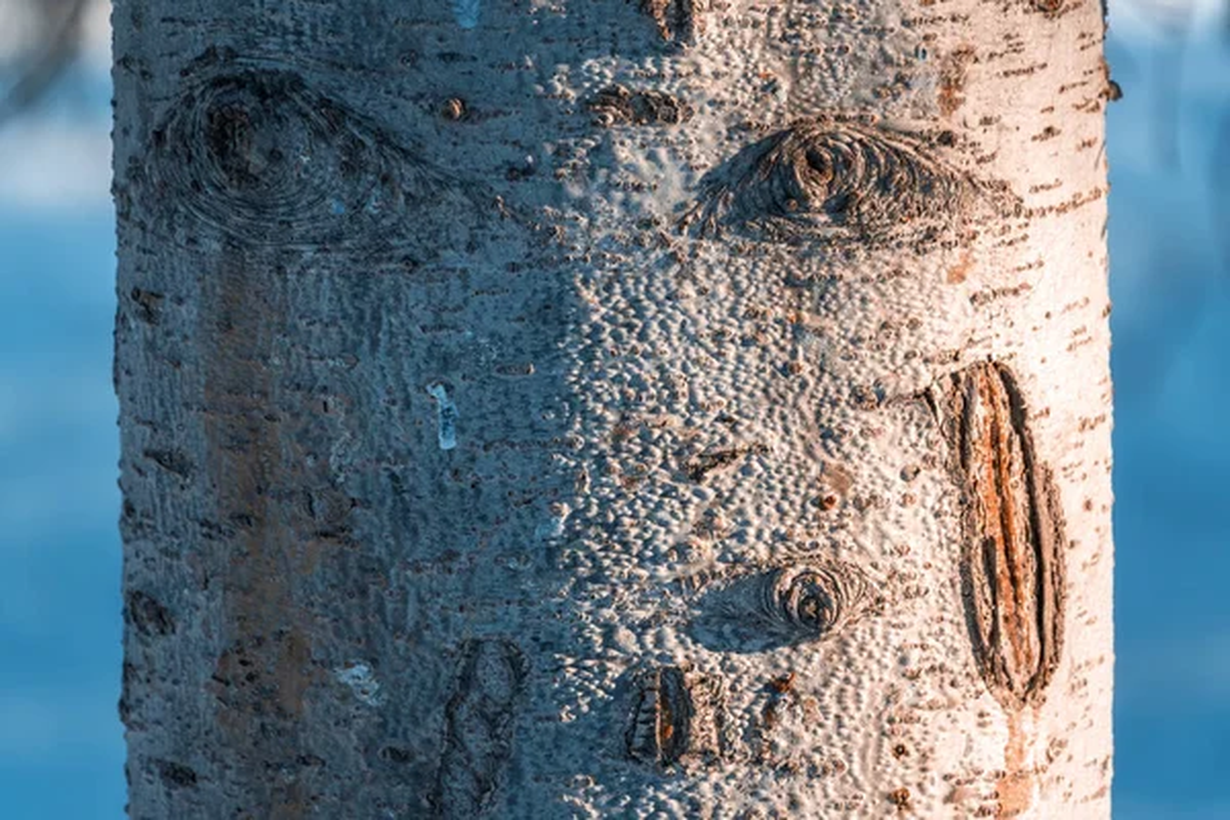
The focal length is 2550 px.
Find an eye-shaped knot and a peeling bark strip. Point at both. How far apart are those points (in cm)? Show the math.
Eye-shaped knot: at (839, 187), depth ≈ 71.8 cm
Peeling bark strip: at (1007, 531), depth ≈ 75.5 cm
Difference in the image plane ≈ 11.2 cm
Depth difference = 75.5 - 71.8 = 3.7 cm
Distance = √(difference in the image plane² + depth difference²) = √(11.2² + 3.7²) = 11.8 cm
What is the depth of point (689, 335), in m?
0.71
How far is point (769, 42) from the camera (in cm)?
71.2
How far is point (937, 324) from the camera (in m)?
0.73
